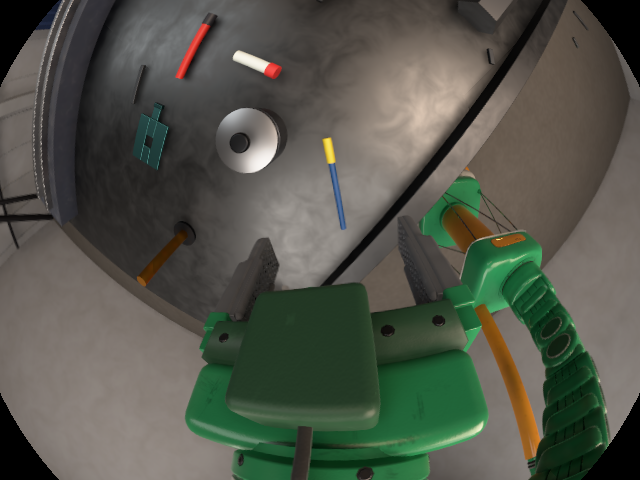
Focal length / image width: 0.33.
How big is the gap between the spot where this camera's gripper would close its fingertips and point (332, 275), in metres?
0.354

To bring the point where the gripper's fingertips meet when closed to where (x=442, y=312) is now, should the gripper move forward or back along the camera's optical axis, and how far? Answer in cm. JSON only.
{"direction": "back", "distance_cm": 9.6}

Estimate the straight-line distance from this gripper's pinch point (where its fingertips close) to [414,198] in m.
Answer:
0.269

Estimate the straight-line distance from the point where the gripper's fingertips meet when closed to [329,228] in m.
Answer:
0.292

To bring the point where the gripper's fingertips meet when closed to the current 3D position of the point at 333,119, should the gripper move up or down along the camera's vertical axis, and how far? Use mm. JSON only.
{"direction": "up", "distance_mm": 211}

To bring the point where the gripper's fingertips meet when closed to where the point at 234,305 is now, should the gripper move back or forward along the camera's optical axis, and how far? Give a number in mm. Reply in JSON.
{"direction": "back", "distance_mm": 57}

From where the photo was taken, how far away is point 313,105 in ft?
1.043

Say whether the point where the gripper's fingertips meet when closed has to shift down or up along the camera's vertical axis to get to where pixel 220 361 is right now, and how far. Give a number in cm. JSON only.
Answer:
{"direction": "down", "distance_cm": 4.2}

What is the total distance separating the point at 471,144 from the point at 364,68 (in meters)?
0.231

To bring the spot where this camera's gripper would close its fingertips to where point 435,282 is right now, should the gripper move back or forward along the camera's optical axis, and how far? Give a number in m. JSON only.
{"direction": "back", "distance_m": 0.072}

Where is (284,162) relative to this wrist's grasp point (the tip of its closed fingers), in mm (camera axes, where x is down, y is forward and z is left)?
(-146, 219, 77)

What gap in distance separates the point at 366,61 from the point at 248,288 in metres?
0.383

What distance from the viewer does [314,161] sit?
0.374 m

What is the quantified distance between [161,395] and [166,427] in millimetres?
407

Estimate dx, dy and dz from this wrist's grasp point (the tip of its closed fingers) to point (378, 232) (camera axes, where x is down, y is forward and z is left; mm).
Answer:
(-17, 250, -104)

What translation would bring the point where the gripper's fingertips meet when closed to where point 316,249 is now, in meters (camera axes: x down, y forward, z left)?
(0.019, 0.321, 0.019)

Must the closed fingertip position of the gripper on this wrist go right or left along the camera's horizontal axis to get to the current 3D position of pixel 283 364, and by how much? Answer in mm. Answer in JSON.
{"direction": "left", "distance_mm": 18}

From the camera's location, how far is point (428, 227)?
105.2cm

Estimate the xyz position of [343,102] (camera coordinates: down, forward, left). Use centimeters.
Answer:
(-23.5, 31.2, -4.0)

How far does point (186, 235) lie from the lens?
1.505ft
